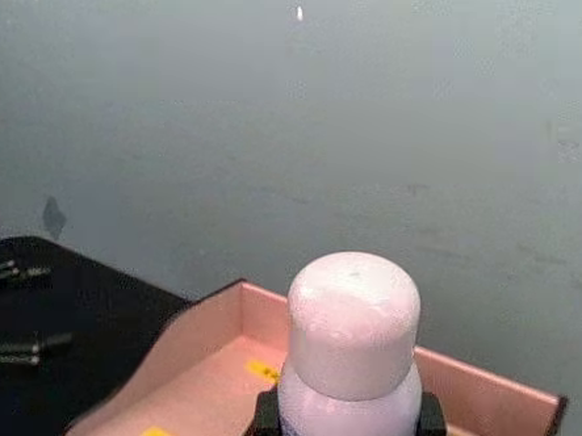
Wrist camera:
Which is the closer of the two, the point at x=480, y=174 or the point at x=95, y=378?
(a) the point at x=480, y=174
(b) the point at x=95, y=378
(a) the point at x=480, y=174
Let me check the distance from the point at x=132, y=319 to the point at x=95, y=378.
(a) 12.1 centimeters
(b) 17.1 centimeters
(a) 12.1 centimeters
Please report the distance between the lens and the point at x=252, y=313.
(a) 25.2 centimeters
(b) 84.1 centimeters
(c) 46.1 centimeters
(d) 153.5 centimeters
(c) 46.1 centimeters
Compute the depth of the point at x=523, y=33 in camera coordinates.
(a) 38.3 centimeters
(b) 9.3 centimeters
(c) 18.8 centimeters
(d) 4.6 centimeters
(a) 38.3 centimeters
Compute the depth of the point at x=132, y=319 in camera coordinates.
(a) 151.2 centimeters
(b) 228.6 centimeters
(c) 66.1 centimeters
(d) 100.0 centimeters
(c) 66.1 centimeters
The point at x=271, y=243 — depth?
(a) 59.5 centimeters
(b) 106.5 centimeters
(a) 59.5 centimeters
depth of the point at x=406, y=292
(a) 8.4 centimeters
(b) 12.4 centimeters
(b) 12.4 centimeters
